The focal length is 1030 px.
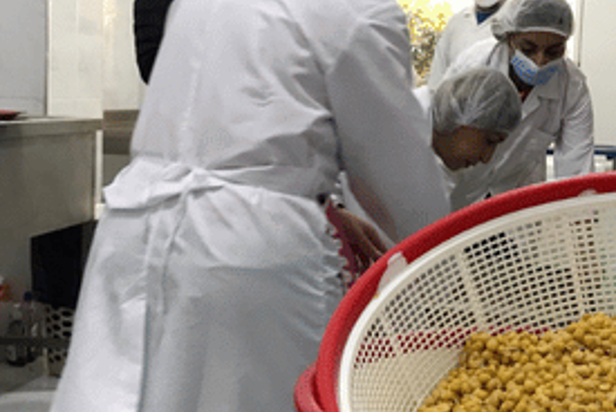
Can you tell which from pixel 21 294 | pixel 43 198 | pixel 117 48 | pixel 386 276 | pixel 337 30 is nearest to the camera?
pixel 386 276

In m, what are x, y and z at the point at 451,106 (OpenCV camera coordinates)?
(0.30, -0.21, 2.17)

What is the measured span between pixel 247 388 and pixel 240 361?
4cm

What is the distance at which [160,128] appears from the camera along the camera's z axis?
138cm

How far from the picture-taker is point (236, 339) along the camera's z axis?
1.32m

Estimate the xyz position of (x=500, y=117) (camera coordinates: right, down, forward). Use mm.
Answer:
(413, -190, 2183)

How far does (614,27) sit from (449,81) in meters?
3.91

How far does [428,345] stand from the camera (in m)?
0.86

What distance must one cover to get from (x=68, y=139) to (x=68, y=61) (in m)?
0.62

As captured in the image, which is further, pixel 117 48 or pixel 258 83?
pixel 117 48

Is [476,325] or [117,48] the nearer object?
[476,325]

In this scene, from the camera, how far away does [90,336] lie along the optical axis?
4.48ft

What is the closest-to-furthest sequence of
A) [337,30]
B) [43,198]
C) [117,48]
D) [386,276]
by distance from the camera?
1. [386,276]
2. [337,30]
3. [43,198]
4. [117,48]

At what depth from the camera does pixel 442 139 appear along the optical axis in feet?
7.27

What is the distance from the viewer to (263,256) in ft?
4.27

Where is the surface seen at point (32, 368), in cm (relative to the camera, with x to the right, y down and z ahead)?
(-88, 52, 336)

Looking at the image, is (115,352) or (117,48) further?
(117,48)

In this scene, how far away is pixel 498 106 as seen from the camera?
2165 mm

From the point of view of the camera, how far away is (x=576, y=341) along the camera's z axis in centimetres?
86

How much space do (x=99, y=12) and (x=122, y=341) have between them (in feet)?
8.37

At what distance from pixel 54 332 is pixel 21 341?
0.14 metres

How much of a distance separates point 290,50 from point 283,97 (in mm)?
60

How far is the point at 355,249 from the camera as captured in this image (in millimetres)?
1458
